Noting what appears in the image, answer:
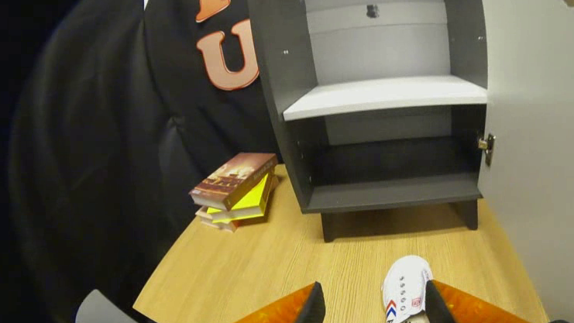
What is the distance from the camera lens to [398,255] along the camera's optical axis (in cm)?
41.3

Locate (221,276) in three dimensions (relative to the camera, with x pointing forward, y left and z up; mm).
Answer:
(514, 171, -283)

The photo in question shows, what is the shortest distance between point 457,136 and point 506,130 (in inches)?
12.17

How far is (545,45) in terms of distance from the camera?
0.394ft

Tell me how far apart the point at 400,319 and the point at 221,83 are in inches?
37.55

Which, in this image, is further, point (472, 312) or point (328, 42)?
point (328, 42)

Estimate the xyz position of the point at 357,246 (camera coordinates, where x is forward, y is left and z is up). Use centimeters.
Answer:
(47.1, -13.5, -19.8)

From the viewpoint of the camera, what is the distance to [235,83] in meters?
0.883

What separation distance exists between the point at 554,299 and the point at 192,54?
1218mm

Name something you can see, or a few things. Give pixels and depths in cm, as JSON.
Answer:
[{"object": "shoe cabinet", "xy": [376, 94], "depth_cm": 38.7}, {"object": "white shoe", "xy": [407, 307], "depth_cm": 25.5}, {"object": "wooden table", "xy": [236, 265], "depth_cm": 53.2}]

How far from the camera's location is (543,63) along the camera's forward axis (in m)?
0.134

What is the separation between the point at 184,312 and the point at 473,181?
2.280 feet

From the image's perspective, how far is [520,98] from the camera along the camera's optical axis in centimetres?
19.5

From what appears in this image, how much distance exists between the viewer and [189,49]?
0.880 m

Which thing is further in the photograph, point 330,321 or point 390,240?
point 390,240

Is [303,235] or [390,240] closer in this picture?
[390,240]

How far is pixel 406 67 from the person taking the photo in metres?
0.522

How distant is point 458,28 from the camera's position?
365mm
